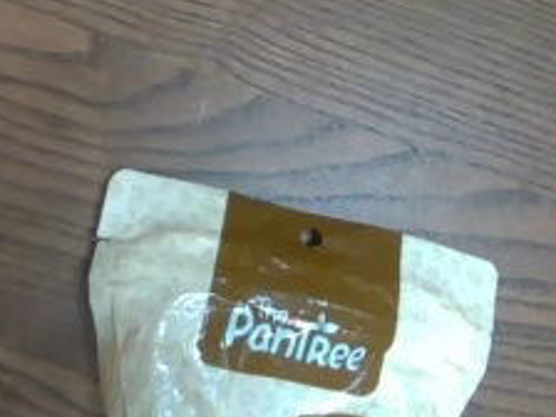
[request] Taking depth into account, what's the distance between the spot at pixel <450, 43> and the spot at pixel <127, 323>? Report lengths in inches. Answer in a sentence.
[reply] As the crow flies, the spot at pixel <450, 43> to the spot at pixel <127, 323> is 6.7 in.
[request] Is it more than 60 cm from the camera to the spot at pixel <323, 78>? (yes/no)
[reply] no
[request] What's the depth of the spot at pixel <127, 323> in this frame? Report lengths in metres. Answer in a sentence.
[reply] In camera coordinates, the spot at pixel <127, 323> has a depth of 0.274 m.
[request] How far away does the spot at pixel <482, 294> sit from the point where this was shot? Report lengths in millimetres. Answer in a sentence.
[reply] The spot at pixel <482, 294> lies at roughly 320 mm from the camera.
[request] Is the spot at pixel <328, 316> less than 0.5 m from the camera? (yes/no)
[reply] yes
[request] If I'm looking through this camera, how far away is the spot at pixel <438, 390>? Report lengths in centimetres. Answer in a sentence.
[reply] The camera sees the spot at pixel <438, 390> at a depth of 30.4 cm.
